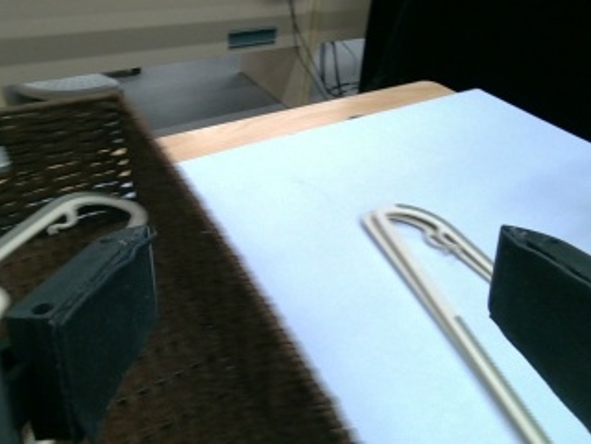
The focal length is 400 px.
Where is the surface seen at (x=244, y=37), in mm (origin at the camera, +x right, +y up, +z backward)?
(-194, 699, -1514)

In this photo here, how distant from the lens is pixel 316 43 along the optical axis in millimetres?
1685

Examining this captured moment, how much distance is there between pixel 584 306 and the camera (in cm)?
7.1

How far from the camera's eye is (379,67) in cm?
154.7

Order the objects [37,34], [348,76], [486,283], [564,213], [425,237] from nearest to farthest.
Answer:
[486,283]
[425,237]
[564,213]
[37,34]
[348,76]

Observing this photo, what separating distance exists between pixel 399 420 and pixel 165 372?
0.514ft

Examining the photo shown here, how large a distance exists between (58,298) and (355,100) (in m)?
0.655

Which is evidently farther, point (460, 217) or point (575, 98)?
point (575, 98)

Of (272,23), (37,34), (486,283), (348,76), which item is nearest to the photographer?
(486,283)

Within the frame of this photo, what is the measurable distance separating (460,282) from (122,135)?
1.052 feet

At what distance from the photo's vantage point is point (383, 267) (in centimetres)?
36.5

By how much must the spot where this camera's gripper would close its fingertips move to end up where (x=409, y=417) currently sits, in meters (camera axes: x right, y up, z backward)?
(0.069, -0.120, -0.150)

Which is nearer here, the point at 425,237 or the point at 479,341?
the point at 479,341

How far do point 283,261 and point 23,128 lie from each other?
22.9 cm

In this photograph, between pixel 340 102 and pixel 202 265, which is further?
pixel 340 102

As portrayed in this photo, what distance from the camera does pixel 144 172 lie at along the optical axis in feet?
1.003

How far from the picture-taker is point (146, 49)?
1.351 metres

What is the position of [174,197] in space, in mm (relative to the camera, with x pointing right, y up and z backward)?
(-76, 16, -248)

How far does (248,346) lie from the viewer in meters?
0.206

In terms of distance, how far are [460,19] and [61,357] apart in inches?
58.65

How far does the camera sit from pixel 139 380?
25.6 cm

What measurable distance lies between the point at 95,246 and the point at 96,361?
0.025 metres

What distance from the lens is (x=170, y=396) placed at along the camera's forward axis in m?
0.250

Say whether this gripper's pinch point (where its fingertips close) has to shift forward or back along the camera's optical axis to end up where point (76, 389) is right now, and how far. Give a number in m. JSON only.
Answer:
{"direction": "back", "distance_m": 0.050}

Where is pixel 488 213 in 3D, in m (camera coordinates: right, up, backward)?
(0.210, 0.009, -0.442)

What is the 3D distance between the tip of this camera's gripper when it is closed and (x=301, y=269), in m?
0.241

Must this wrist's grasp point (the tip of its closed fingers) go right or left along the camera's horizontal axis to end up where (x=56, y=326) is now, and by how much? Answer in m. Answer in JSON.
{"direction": "left", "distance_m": 0.042}
